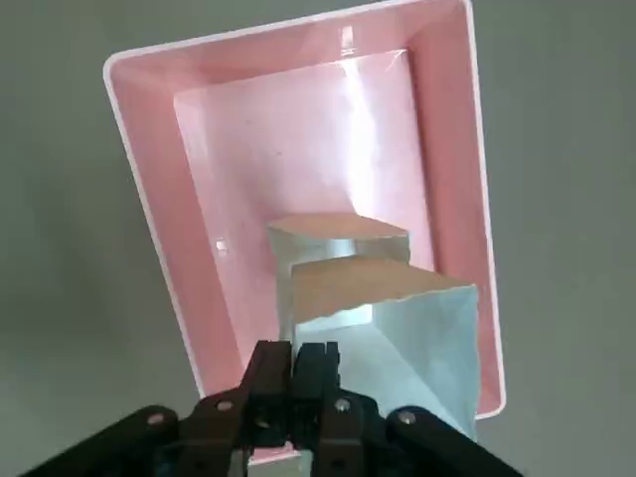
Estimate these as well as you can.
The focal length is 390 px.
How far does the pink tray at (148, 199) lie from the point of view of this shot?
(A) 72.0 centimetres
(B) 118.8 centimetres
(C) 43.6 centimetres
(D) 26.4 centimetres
(D) 26.4 centimetres
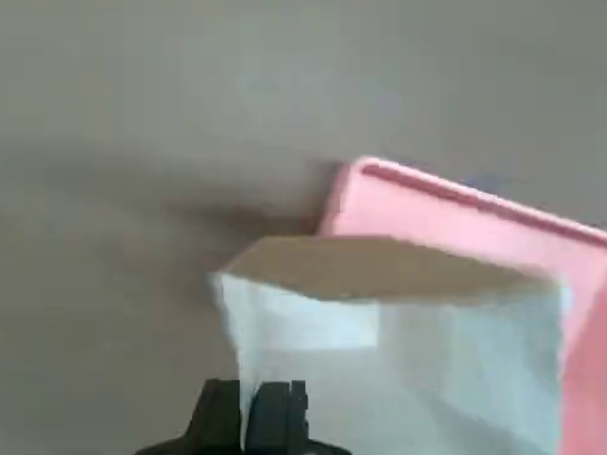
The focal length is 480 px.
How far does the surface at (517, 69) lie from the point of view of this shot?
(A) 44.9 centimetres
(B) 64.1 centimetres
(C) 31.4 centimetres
(A) 44.9 centimetres
